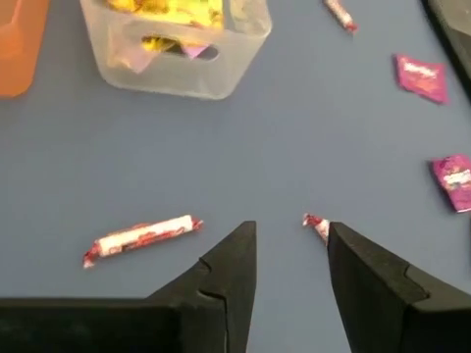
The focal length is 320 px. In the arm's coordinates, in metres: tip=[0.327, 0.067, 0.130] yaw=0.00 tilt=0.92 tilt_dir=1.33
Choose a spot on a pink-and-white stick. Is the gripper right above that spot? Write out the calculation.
Pink-and-white stick: pixel (318, 227)
Spot straight below the gripper: (220, 298)
Gap right in the picture ~ 0.082 m
Gap up in the picture ~ 0.063 m
Picture right, in the arm's axes = (cos(yaw), sin(yaw)) = (cos(0.00), sin(0.00)) = (1.000, 0.000)
Picture up, in the arm's axes = (-sin(yaw), cos(yaw)) = (0.000, 1.000)
Move = gap right * picture right + gap up * picture up = 0.082 * (1.000, 0.000) + 0.063 * (0.000, 1.000) = (0.082, 0.063) m
New position = tip + move = (0.327, 0.067) + (0.082, 0.063) = (0.409, 0.130) m
Length of the move = sqrt(0.082**2 + 0.063**2) = 0.103 m
Lined up (within 0.02 m)? 0.103 >= 0.02, so no
